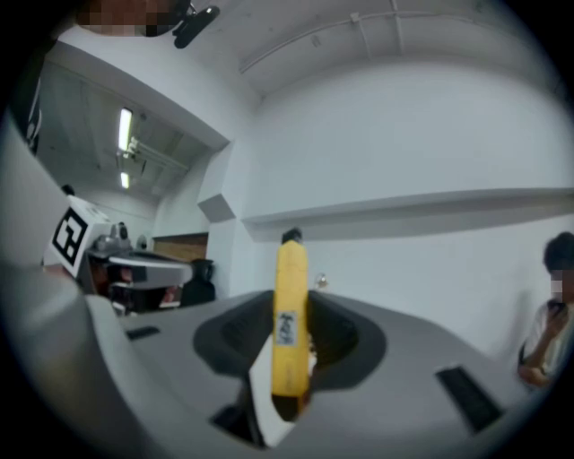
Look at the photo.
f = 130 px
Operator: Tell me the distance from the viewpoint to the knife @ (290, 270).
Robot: 115 mm
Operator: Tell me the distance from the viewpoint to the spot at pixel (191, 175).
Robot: 2097 mm
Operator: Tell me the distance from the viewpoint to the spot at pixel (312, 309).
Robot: 100 mm
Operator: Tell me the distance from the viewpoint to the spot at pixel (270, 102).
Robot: 1201 mm
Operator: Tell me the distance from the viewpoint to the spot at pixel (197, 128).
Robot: 814 mm
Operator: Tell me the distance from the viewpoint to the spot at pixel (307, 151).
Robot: 746 mm
